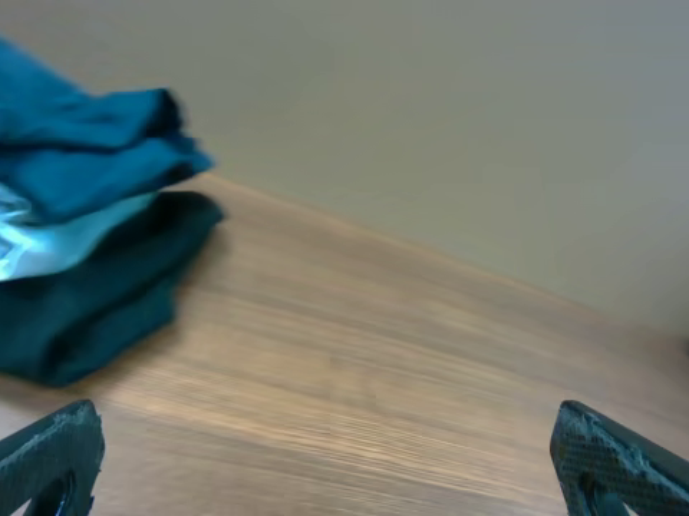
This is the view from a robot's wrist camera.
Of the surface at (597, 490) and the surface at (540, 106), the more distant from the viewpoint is the surface at (540, 106).
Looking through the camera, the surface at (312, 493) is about 28 centimeters away.
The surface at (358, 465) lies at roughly 31 centimeters from the camera.
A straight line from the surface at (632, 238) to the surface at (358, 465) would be 57 centimeters long.
